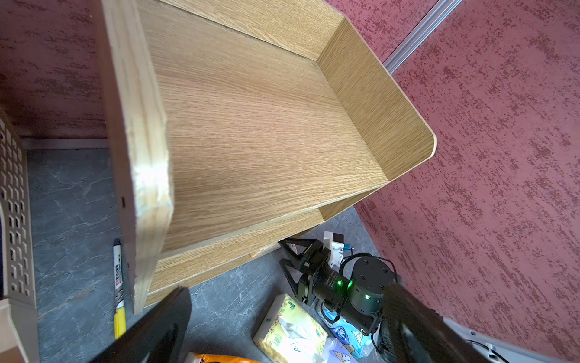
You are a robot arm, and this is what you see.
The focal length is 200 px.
1. For this image, is the camera closer to the surface at (307, 90) or not, when compared with the surface at (107, 186)? (yes/no)
yes
2. Distance from the surface at (340, 184) to the surface at (63, 140)? Answer in meters.
approx. 0.532 metres
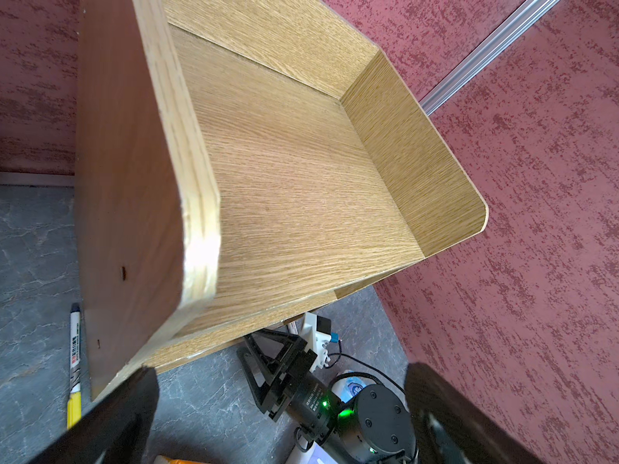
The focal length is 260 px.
3. For this image, is the camera closer to the surface at (477, 81) or not, when compared with the surface at (424, 343)? (yes/no)
yes
4. Distance from the surface at (444, 327) to the surface at (515, 199)? Answer in meters.
approx. 0.342 metres
